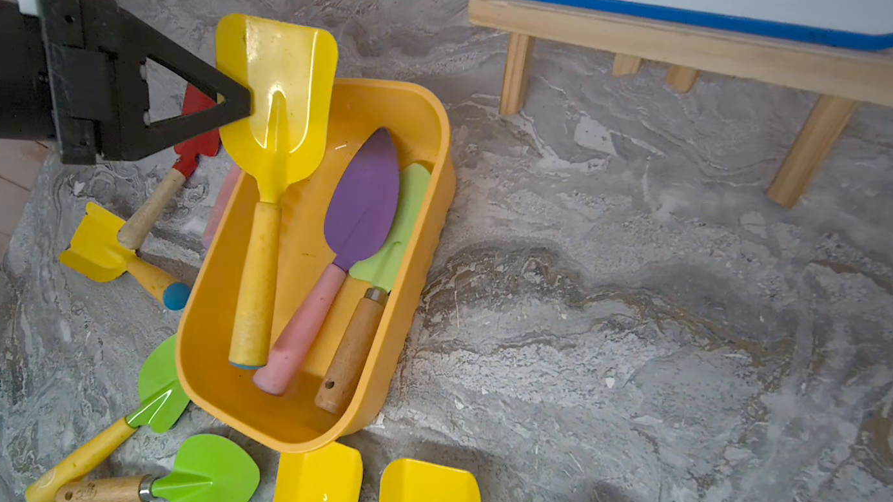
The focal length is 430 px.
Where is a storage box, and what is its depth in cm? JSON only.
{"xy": [287, 433], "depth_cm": 28.2}
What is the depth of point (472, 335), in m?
0.31
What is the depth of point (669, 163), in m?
0.29
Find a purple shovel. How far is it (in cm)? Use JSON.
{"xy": [364, 198], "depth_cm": 35.8}
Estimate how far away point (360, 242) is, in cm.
34.9
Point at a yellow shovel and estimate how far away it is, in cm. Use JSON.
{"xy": [261, 252], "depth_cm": 28.2}
